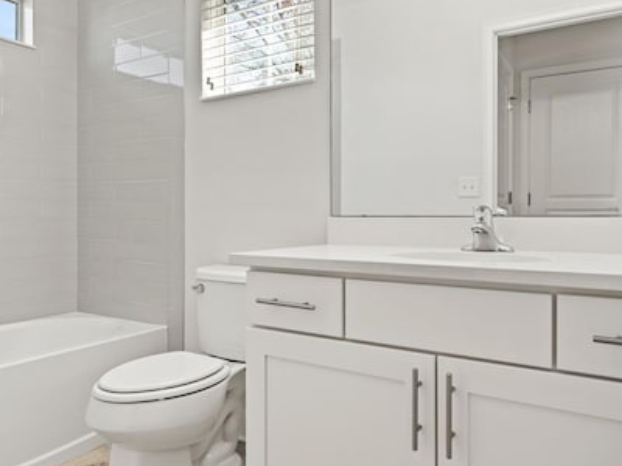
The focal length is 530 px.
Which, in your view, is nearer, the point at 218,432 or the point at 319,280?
the point at 319,280

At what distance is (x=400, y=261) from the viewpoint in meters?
1.30

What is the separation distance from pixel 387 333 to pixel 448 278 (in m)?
0.21

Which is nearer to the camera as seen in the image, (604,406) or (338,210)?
(604,406)

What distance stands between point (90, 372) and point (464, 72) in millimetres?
1926

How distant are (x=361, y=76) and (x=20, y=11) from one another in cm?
200

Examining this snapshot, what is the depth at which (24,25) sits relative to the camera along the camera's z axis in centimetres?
278

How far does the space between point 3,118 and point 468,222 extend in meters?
2.34

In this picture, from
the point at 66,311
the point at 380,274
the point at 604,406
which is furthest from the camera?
the point at 66,311

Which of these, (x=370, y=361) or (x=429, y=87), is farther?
(x=429, y=87)

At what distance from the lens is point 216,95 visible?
7.82 ft

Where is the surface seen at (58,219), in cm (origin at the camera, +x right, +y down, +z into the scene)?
(-140, -8, 295)

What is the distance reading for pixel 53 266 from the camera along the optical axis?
293cm

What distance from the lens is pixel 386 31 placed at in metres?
1.91

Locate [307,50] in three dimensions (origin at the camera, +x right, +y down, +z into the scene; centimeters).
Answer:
(-2, -73, 209)

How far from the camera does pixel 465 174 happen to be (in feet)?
5.75

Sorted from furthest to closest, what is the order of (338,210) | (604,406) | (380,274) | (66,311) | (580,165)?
(66,311) > (338,210) > (580,165) > (380,274) > (604,406)

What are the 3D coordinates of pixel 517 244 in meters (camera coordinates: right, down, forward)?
(0.65, 0.03, 1.68)

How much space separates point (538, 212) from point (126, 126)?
207 centimetres

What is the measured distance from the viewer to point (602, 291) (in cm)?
107

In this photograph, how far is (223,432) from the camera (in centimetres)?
212

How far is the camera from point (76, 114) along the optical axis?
2998 mm

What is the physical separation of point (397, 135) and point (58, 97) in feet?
6.69
